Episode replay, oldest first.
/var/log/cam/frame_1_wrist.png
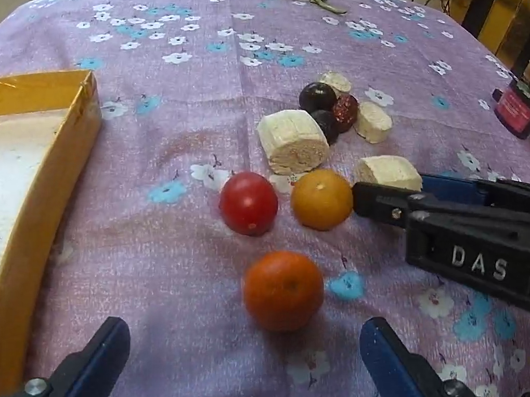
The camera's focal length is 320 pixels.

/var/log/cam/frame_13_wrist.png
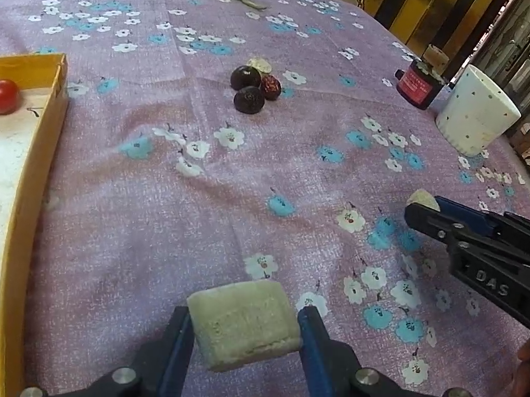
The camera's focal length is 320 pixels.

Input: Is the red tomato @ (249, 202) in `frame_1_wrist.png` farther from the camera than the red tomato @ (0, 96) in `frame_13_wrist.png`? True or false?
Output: False.
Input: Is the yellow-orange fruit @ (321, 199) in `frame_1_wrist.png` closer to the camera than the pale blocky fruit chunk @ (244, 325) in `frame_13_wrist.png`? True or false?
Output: False.
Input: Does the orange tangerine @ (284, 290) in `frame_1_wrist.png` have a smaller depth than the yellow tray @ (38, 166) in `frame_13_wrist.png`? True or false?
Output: True.
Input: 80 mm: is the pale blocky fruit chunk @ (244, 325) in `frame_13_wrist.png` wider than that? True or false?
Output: False.
